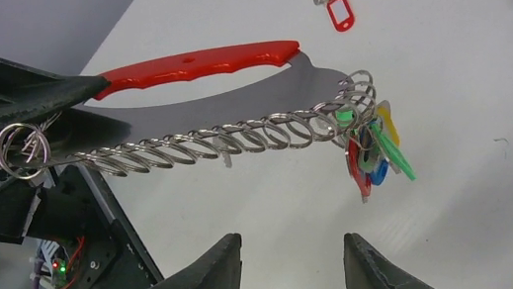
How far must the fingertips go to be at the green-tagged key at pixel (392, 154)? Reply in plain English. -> Distance from the fingertips to the green-tagged key at pixel (392, 154): 68 millimeters.
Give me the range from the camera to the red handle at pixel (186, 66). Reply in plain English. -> In this image, the depth of the red handle at pixel (186, 66) is roughly 194 millimeters.
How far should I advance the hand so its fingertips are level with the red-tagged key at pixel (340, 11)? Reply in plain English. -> The forward distance from the fingertips along the gripper's axis to the red-tagged key at pixel (340, 11) is 322 millimeters.
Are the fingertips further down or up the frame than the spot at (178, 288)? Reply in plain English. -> The fingertips are further up in the frame.
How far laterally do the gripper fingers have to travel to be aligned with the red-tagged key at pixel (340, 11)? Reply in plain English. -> I need to move sideways to line up with the red-tagged key at pixel (340, 11), and the move is 48 millimeters right.
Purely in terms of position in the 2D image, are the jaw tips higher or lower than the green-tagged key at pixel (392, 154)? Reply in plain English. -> In the 2D image, the jaw tips appear lower than the green-tagged key at pixel (392, 154).
